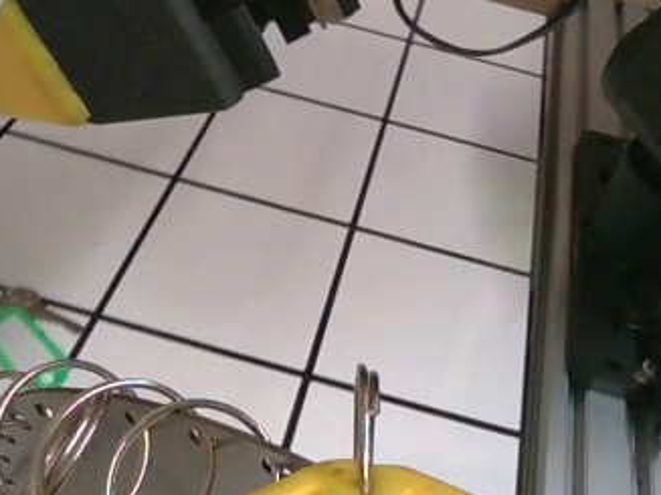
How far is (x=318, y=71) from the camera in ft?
1.722

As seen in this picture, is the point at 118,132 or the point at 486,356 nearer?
the point at 486,356

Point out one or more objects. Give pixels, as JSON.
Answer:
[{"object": "keyring", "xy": [100, 457]}]

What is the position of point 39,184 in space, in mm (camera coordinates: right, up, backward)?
(-151, 33, -417)

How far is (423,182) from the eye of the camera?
465 mm

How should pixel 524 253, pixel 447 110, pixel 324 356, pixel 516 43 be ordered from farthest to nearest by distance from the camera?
pixel 516 43 → pixel 447 110 → pixel 524 253 → pixel 324 356

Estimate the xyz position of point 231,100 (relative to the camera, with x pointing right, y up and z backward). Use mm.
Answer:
(-24, 36, -194)

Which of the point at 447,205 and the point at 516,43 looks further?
the point at 516,43

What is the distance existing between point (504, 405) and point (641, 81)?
0.522ft

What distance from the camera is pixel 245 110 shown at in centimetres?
48.6

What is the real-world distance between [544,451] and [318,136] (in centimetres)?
22.6

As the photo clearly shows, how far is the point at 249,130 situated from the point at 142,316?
14.9 cm

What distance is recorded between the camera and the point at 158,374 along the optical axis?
351 mm

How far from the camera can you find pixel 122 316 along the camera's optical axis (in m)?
0.369

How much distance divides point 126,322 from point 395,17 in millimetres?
335

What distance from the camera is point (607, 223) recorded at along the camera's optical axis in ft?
1.361

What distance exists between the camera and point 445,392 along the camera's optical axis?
1.204ft

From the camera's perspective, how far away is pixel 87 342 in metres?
0.356
